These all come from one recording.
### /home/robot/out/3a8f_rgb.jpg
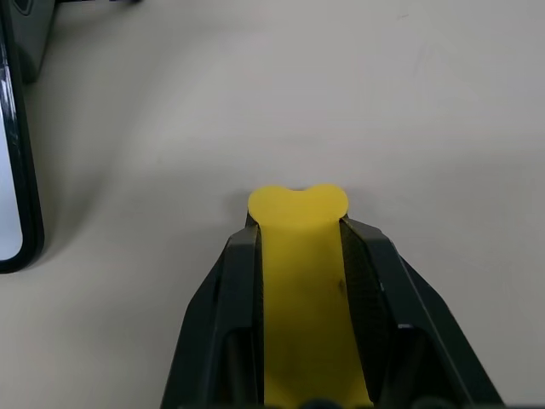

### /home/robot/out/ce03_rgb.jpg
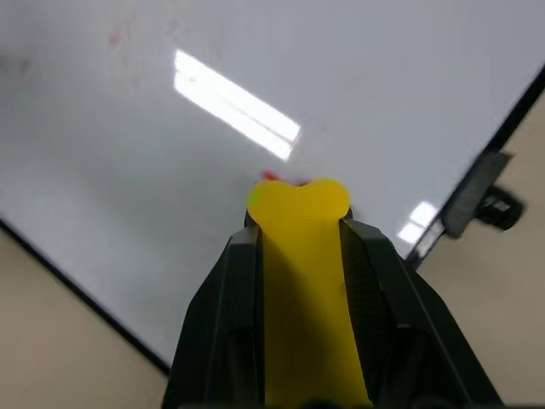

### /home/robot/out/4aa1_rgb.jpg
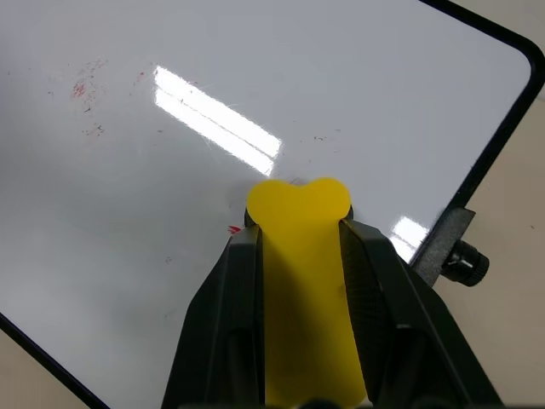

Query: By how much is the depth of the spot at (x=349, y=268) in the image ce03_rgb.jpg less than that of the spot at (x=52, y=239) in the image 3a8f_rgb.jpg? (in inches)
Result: 1.3 inches
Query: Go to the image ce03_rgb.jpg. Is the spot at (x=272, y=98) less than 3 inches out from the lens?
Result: no
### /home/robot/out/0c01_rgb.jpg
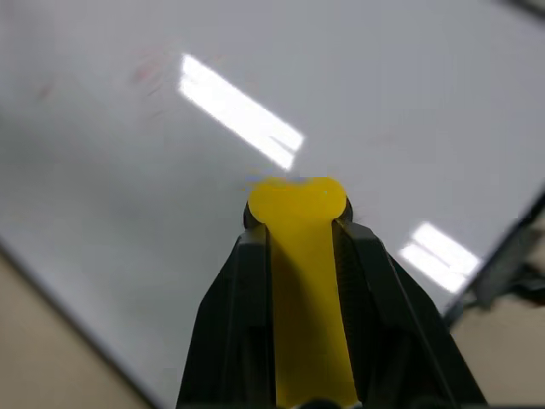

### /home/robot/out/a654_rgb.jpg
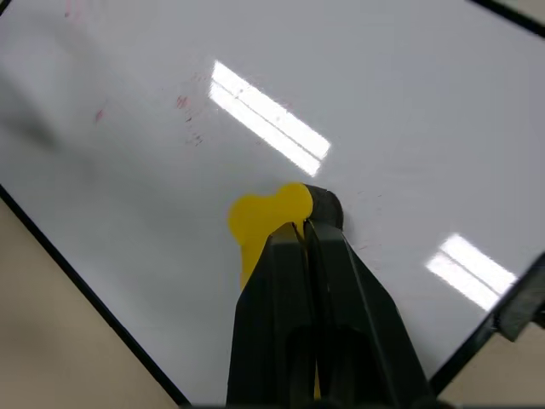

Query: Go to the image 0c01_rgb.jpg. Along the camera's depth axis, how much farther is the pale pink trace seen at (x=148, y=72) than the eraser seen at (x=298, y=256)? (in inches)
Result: about 2.3 inches
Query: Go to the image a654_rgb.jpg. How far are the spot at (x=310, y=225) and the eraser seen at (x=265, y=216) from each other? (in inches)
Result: about 0.8 inches
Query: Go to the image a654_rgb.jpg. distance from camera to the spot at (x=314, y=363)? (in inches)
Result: about 2.6 inches
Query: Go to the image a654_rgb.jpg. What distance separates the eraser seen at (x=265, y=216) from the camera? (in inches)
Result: about 4.4 inches
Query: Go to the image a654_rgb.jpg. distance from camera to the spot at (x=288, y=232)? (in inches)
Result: about 3.6 inches
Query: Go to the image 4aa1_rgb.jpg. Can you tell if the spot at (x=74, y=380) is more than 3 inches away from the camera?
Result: yes
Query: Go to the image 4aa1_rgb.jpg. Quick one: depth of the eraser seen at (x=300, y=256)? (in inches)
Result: about 3.9 inches
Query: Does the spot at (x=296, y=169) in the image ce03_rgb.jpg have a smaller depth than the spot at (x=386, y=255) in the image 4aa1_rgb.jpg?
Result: no
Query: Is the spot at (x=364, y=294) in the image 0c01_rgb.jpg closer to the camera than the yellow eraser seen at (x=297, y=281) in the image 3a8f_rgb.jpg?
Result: yes
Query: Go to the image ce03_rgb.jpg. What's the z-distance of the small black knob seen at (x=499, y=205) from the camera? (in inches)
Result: about 4.9 inches
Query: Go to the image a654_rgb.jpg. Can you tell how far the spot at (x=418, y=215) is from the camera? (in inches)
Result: about 5.2 inches
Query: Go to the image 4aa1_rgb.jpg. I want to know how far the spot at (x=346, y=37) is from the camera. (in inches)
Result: about 5.1 inches
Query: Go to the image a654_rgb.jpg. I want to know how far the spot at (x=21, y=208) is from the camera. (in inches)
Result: about 7.2 inches
